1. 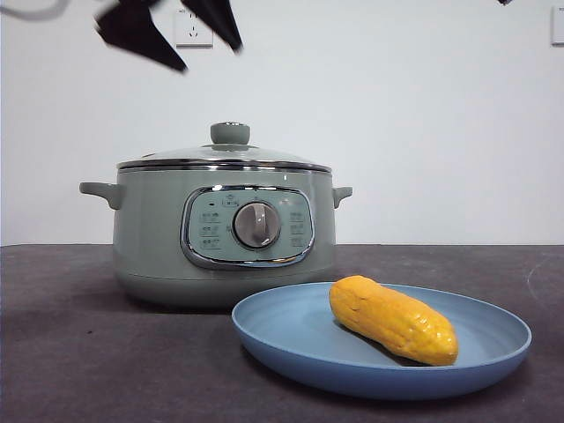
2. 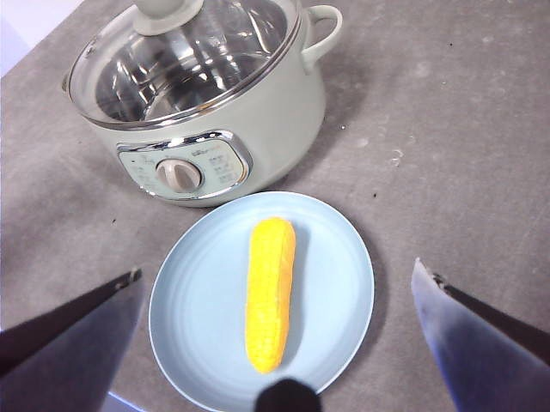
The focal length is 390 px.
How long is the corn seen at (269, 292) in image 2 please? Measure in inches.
Approx. 5.1 inches.
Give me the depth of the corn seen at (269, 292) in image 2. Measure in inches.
Approx. 12.4 inches.
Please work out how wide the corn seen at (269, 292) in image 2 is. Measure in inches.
Approx. 1.4 inches.
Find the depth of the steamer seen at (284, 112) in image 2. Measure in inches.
Approx. 13.9 inches.
